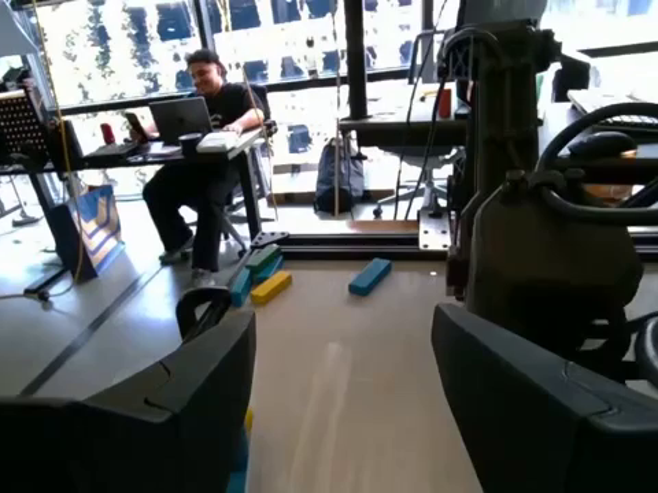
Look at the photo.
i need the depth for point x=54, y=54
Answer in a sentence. From the viewpoint of this photo, point x=54, y=54 is 3.26 m away.
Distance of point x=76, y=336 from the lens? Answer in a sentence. The estimated depth of point x=76, y=336 from the camera is 2.14 m.
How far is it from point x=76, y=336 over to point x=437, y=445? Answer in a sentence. The vector from point x=76, y=336 to point x=437, y=445 has a length of 2.23 m.
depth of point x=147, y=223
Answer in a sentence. The distance between the camera and point x=147, y=223 comes out to 3.41 m.
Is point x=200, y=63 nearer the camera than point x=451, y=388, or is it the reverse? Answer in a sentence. Depth-wise, of point x=200, y=63 and point x=451, y=388, the nearer is point x=451, y=388.
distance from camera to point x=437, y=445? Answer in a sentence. The photo places point x=437, y=445 at a depth of 0.42 m.
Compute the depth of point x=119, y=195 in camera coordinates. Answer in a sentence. Point x=119, y=195 is at a depth of 3.43 m.
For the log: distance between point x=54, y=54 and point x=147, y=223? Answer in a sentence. Going straight from point x=54, y=54 to point x=147, y=223 covers 1.50 m.
